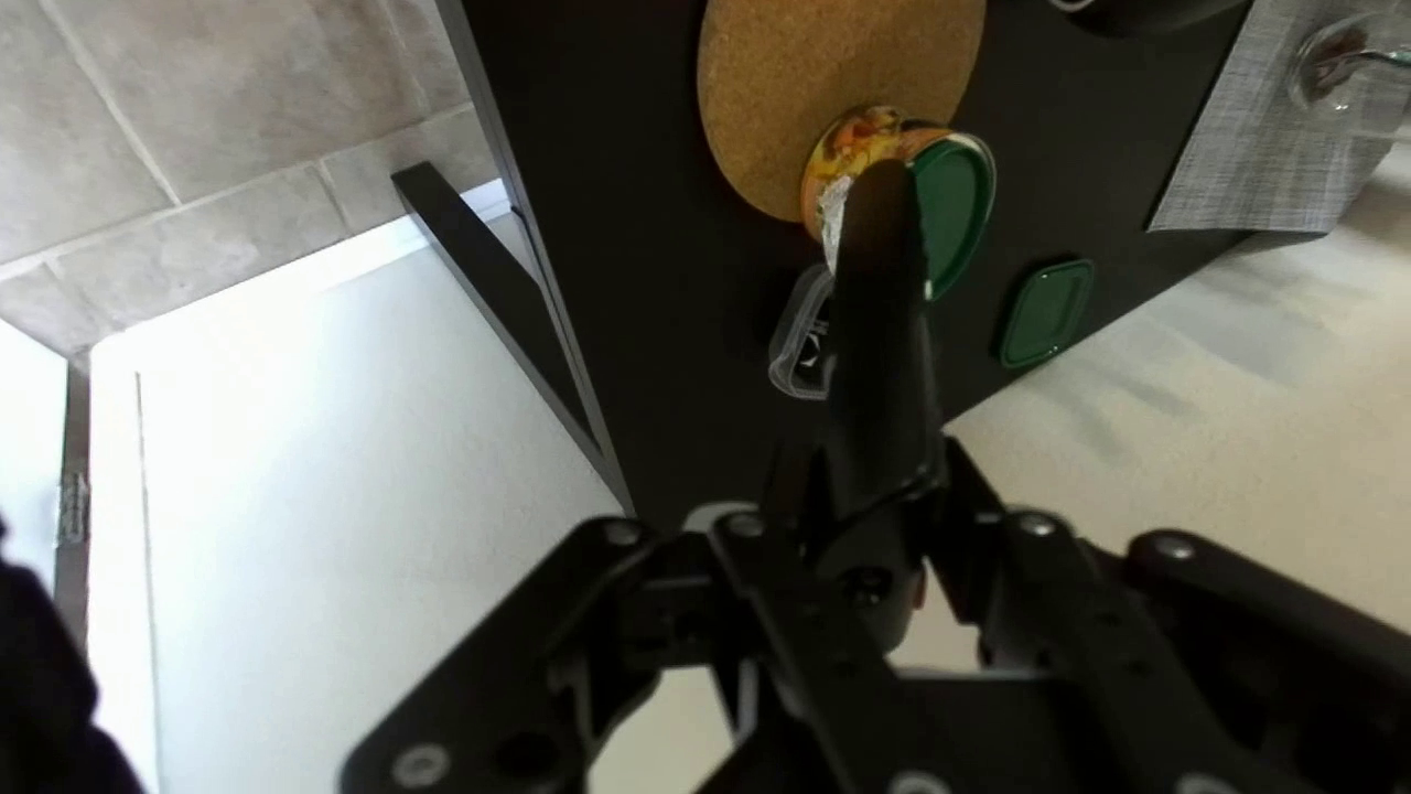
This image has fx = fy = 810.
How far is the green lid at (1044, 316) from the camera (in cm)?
65.7
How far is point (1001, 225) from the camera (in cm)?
56.7
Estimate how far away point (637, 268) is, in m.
0.421
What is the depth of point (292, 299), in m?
0.959
